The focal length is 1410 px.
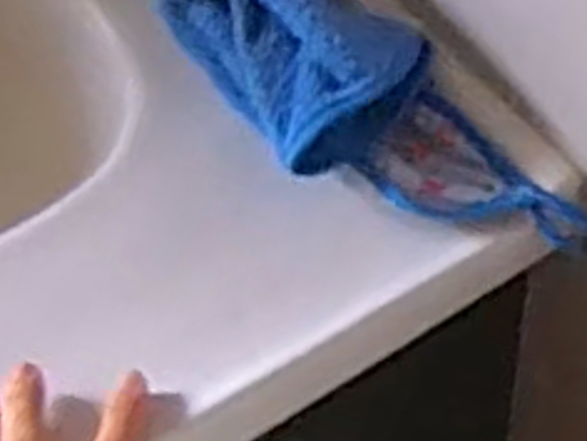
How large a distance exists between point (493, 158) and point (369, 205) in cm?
6.6

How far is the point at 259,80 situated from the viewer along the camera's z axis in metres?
0.680

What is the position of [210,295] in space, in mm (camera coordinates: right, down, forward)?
(-40, 36, 683)

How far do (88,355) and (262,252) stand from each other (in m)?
0.096

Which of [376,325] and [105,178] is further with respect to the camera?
[105,178]

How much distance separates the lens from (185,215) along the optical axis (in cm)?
69.8

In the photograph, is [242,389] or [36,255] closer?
[242,389]

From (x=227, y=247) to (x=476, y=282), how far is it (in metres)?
0.126

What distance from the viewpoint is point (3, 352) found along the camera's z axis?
0.655 meters

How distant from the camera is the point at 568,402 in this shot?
117.6cm

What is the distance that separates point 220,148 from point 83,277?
92 mm

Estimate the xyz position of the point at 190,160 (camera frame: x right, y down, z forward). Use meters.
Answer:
(-0.051, -0.030, 0.705)

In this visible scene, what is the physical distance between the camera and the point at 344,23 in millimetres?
668

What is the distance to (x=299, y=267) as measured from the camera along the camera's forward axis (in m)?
0.683

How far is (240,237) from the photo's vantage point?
2.271ft

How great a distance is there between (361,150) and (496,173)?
0.064 meters

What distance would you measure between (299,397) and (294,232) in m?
0.092

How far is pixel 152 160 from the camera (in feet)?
2.318

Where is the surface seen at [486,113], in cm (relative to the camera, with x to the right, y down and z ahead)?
(9.2, -5.1, 66.7)

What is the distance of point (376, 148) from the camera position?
0.658 m
